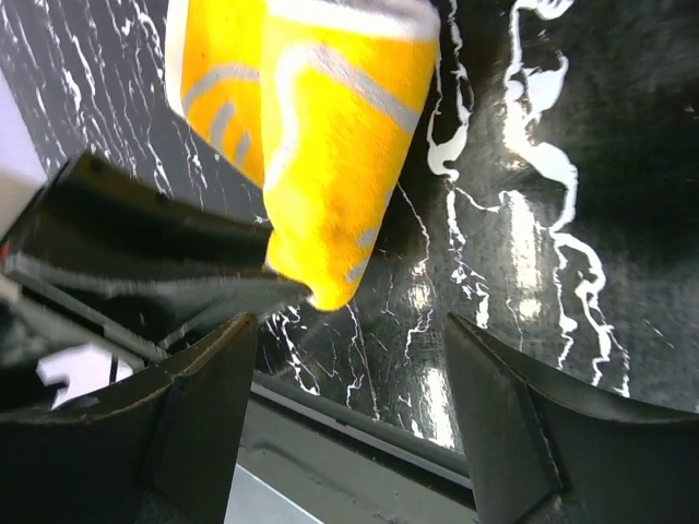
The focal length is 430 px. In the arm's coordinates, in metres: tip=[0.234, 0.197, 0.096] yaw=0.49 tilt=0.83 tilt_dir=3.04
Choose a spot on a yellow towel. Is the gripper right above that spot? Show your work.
Yellow towel: at (304, 90)
Going straight down, the gripper lands at: (466, 250)
Offset right in the picture ≈ -0.036 m
Offset up in the picture ≈ 0.073 m
Picture right, in the arm's axes = (cos(yaw), sin(yaw)) = (cos(0.49), sin(0.49)) = (0.882, 0.471)
Picture up, in the arm's axes = (-sin(yaw), cos(yaw)) = (-0.471, 0.882)
Move = offset right × picture right + offset up × picture up = -0.036 × (0.882, 0.471) + 0.073 × (-0.471, 0.882) = (-0.066, 0.047) m
New position = tip + move = (0.234, 0.197) + (-0.066, 0.047) = (0.168, 0.244) m
Distance to move = √((-0.066)² + 0.047²) = 0.081 m
Lined up (within 0.02 m)? 0.081 ≥ 0.02, so no
